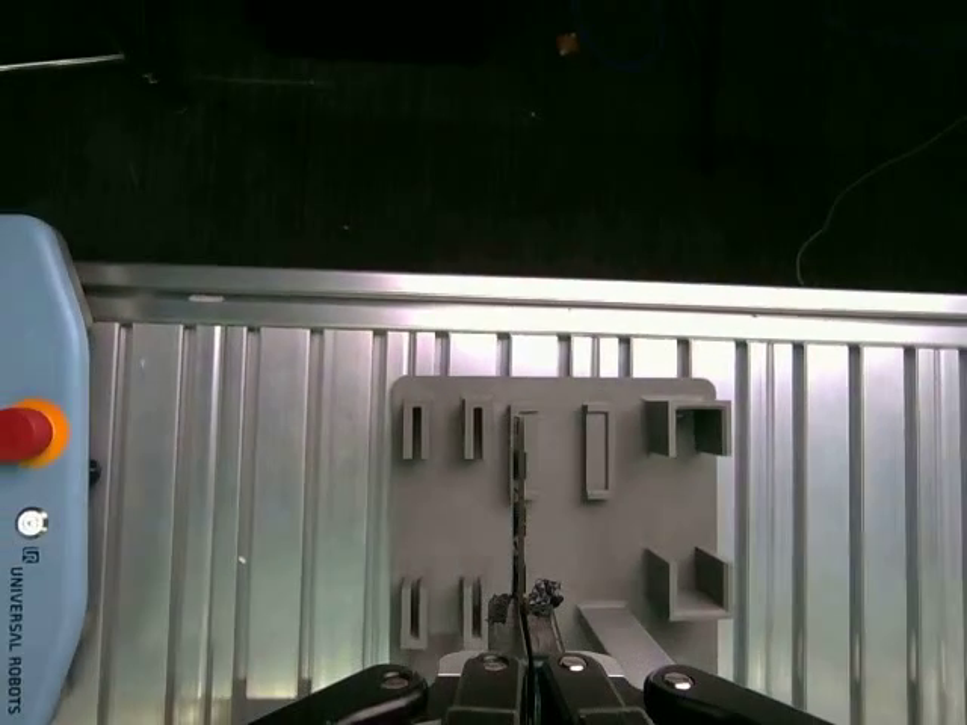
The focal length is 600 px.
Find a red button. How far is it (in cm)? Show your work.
Location: (24, 429)
Edge pixels: (27, 410), (27, 459)
Apparent size = 459 - 410 = 49 px
Actual size ≈ 2.7 cm
Depth = focal length * actual size / apparent size = 600 * 2.7 / 49 = 33.1 cm
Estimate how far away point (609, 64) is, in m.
1.255
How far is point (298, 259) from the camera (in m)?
1.178
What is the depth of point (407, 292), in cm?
38.3
